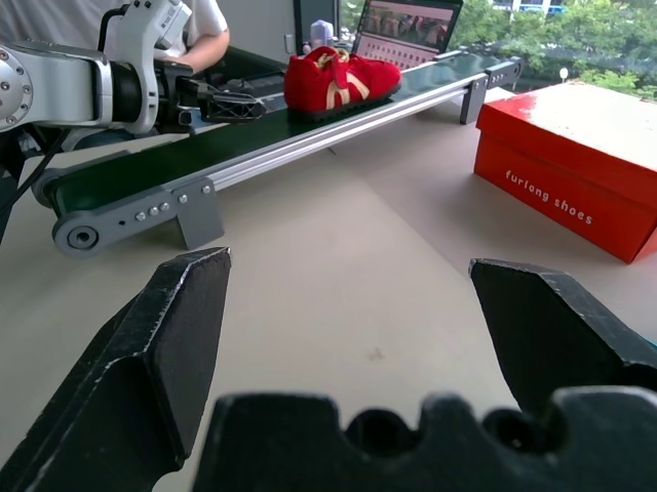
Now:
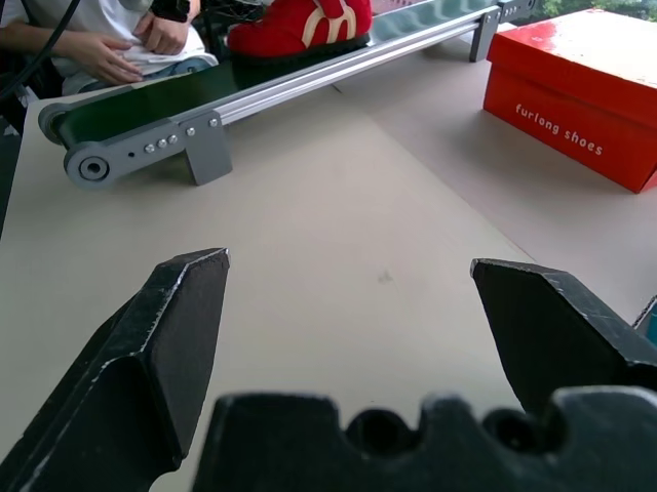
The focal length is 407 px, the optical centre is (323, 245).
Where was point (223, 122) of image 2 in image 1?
[216, 188]
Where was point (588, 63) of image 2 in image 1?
[573, 136]
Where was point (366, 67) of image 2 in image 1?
[362, 131]
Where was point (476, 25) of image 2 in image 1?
[466, 90]
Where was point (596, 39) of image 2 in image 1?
[580, 112]
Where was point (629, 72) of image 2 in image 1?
[611, 145]
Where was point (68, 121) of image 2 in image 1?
[60, 190]
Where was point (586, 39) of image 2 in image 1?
[570, 112]
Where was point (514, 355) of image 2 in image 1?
on the gripper
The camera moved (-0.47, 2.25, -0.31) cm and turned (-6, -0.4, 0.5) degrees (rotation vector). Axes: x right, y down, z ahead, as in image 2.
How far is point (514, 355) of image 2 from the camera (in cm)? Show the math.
Same point in image 1: it moves with the camera, so can't triangulate
Depth by eye ≈ 8.5 cm
